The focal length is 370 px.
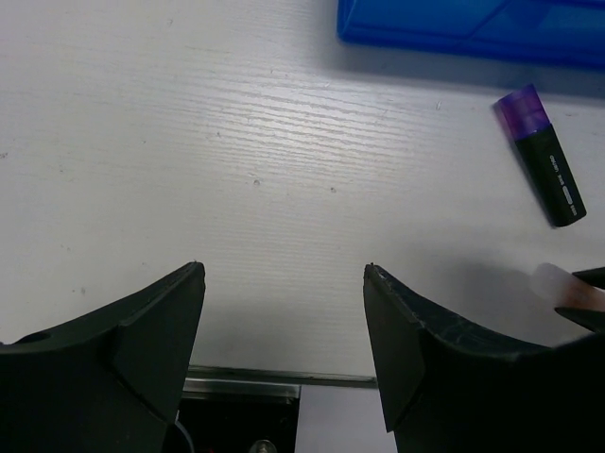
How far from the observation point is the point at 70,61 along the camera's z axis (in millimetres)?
249

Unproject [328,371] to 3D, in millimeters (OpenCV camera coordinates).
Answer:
(24, 103, 270)

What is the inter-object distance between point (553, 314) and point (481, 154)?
13.5 cm

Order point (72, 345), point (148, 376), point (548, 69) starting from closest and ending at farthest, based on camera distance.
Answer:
point (72, 345) < point (148, 376) < point (548, 69)

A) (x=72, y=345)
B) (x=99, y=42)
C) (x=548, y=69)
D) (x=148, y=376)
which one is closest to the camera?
(x=72, y=345)

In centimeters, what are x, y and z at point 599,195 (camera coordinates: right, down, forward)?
(23.2, -2.6, 28.0)

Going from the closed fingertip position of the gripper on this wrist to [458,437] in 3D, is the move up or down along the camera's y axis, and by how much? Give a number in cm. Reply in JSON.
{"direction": "down", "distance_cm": 2.1}

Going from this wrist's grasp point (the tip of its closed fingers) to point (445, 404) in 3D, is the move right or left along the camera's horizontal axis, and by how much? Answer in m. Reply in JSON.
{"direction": "right", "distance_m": 0.033}

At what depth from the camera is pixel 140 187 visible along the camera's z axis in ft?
0.838

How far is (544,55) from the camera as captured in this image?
25.8 cm

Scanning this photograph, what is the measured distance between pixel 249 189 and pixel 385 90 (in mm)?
121

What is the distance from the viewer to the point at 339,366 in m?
0.271

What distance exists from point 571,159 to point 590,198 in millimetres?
33

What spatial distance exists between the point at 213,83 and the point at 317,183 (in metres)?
0.100

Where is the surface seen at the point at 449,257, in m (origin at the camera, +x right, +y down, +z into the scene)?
(0.114, 0.020, 0.273)

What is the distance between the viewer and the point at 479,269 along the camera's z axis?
0.275 metres

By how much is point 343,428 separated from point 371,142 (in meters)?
0.209

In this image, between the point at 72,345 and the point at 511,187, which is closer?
the point at 72,345

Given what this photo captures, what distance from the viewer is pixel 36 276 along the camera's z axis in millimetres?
253

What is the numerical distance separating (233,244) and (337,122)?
114mm

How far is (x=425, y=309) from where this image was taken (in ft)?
0.315

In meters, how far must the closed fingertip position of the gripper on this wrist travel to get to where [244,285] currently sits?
0.120

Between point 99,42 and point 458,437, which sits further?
point 99,42

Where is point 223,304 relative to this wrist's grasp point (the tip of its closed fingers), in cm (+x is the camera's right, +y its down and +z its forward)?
(-4.5, 3.6, 11.3)

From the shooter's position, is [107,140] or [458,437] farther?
[107,140]

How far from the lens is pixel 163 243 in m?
0.258

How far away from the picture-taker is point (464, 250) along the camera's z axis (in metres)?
0.274
